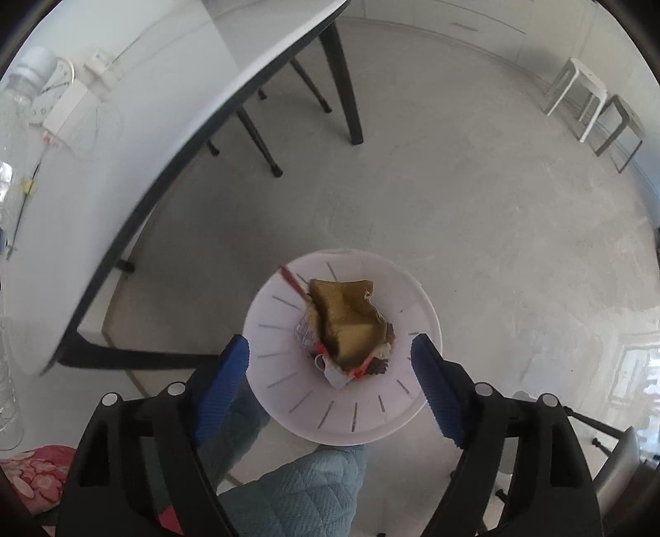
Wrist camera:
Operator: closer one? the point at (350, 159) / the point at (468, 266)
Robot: The point at (468, 266).
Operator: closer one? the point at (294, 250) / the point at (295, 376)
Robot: The point at (295, 376).
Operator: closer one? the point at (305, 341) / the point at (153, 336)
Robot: The point at (305, 341).
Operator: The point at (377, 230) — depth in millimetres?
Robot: 829 millimetres.
